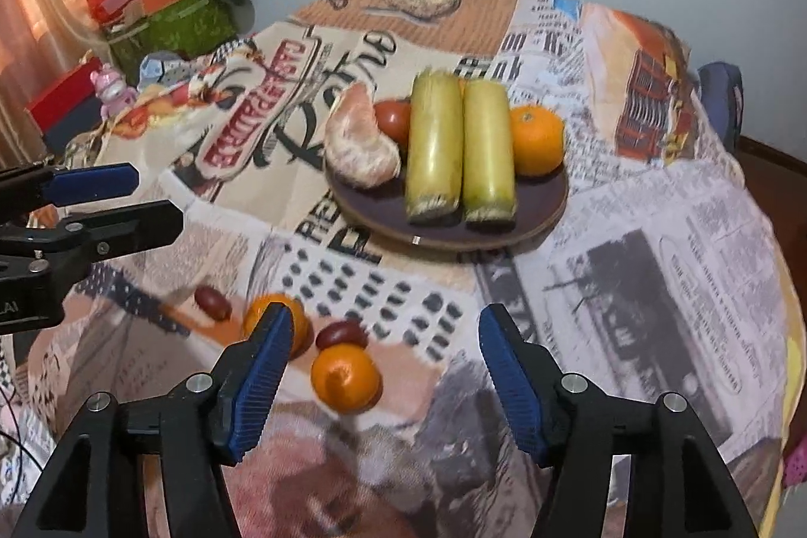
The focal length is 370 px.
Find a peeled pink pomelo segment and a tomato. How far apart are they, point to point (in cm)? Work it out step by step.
Peeled pink pomelo segment: at (359, 154), depth: about 25.6 cm
Tomato: at (393, 114), depth: about 27.4 cm
Difference in the image plane: about 4.3 cm
Depth difference = 27.4 - 25.6 = 1.8 cm
Total distance = sqrt(difference in the image plane^2 + depth difference^2) = sqrt(4.3^2 + 1.8^2) = 4.7 cm
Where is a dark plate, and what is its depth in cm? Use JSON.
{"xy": [541, 197], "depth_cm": 25.8}
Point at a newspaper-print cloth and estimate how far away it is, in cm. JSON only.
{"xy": [659, 285], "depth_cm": 19.9}
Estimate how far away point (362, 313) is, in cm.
21.5
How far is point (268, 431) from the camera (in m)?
0.164
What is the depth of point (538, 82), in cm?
36.4
